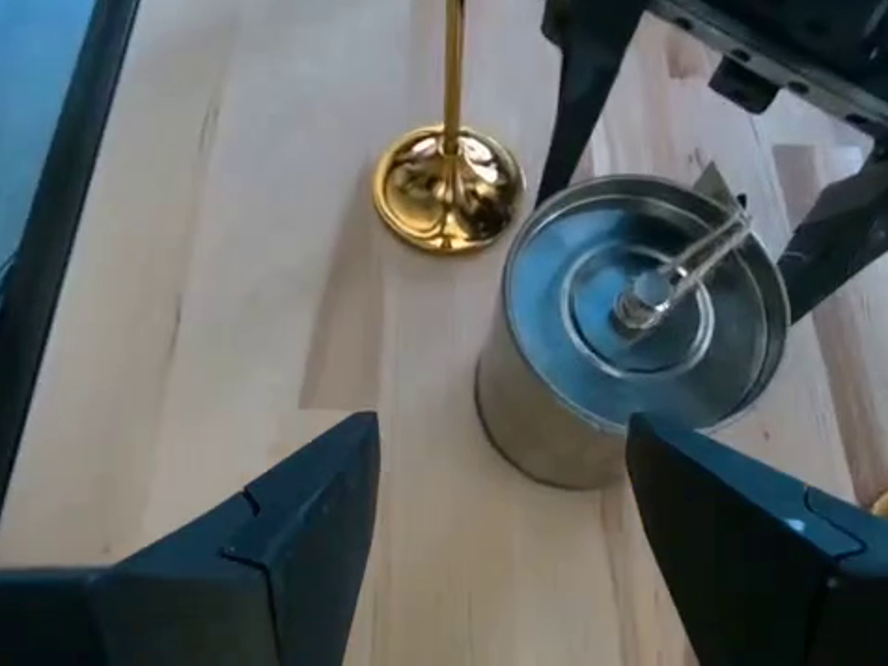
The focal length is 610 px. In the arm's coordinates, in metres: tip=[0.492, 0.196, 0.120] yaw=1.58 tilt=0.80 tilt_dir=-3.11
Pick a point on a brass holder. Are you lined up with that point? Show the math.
Brass holder: at (448, 183)
Going straight down, the gripper lands at: (494, 521)
Offset right in the image ~ -0.018 m
Offset up in the image ~ 0.136 m
Image right, in the arm's axes = (cos(yaw), sin(yaw)) = (cos(1.58), sin(1.58)) = (-0.009, 1.000)
Image up, in the arm's axes = (-sin(yaw), cos(yaw)) = (-1.000, -0.009)
Move = offset right * image right + offset up * image up = -0.018 * (-0.009, 1.000) + 0.136 * (-1.000, -0.009) = (-0.136, -0.019) m
New position = tip + move = (0.492, 0.196) + (-0.136, -0.019) = (0.356, 0.177) m
Length of the move = sqrt((-0.136)**2 + (-0.019)**2) = 0.137 m
Lined up (within 0.02 m)? 0.137 >= 0.02, so no
